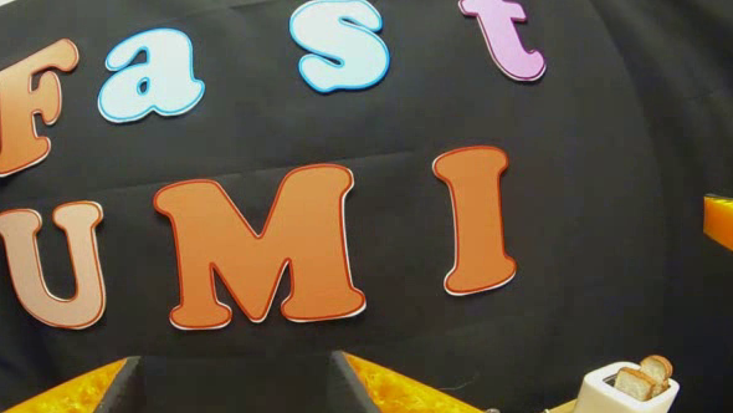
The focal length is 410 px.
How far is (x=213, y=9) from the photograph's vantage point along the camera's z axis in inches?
29.08

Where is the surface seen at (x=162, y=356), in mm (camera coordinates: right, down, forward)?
(-385, 355, 671)

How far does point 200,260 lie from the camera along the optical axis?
67.2 cm

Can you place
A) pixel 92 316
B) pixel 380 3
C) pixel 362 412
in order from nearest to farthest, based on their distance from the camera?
pixel 362 412 < pixel 92 316 < pixel 380 3

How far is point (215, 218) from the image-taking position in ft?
2.226

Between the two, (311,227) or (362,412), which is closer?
(362,412)

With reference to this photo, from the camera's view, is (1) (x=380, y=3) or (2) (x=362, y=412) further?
(1) (x=380, y=3)

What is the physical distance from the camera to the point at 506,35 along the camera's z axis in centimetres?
77.9

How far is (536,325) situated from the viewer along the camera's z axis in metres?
0.694

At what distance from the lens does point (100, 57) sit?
0.704 metres

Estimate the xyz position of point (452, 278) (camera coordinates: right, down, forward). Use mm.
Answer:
(163, 143, 705)

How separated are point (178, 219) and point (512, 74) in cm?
75.7

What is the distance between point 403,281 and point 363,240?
4.38 inches

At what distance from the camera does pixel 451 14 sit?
0.780m

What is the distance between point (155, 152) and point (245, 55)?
0.294 metres

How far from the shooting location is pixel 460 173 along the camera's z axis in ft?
2.375

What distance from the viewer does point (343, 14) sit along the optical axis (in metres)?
0.757

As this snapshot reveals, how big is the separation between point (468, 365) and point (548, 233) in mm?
307

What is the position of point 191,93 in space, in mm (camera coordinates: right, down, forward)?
(-334, -257, 700)

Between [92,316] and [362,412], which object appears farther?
[92,316]

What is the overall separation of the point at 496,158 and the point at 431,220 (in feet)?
0.603

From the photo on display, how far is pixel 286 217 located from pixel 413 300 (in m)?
0.287

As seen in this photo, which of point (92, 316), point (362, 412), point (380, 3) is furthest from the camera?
point (380, 3)
